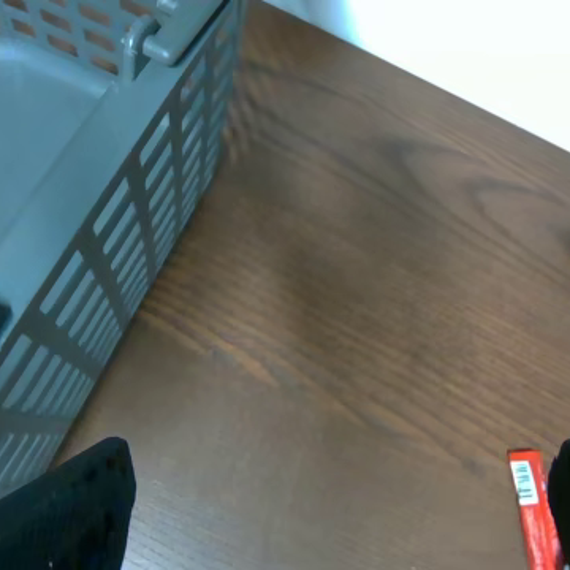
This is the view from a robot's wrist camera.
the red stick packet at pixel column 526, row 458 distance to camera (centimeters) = 43.0
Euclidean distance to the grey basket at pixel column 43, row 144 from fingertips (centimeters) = 42.9
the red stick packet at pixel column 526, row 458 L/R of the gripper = right
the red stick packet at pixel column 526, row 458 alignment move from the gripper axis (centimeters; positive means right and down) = (15.9, 24.8)
